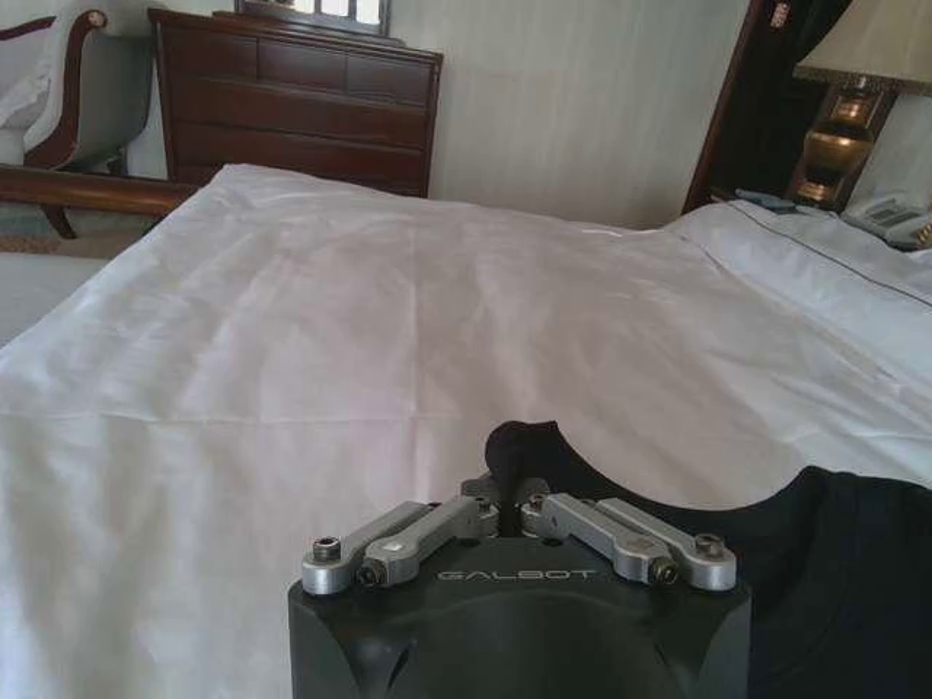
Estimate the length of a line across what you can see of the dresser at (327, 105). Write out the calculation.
Actual size ≈ 113.5 cm
Edge pixels: (161, 95), (436, 113)
Apparent size = √((436 − 161)² + (113 − 95)²) = 276 px
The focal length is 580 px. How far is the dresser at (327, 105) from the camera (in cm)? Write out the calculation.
Distance = focal length × actual size ÷ apparent size = 580 × 113.5 ÷ 276 = 238.5 cm
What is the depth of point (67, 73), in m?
2.041
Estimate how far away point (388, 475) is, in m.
0.442
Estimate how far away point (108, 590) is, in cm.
32.5
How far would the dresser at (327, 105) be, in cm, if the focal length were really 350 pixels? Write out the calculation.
Distance = focal length × actual size ÷ apparent size = 350 × 113.5 ÷ 276 = 143.9 cm
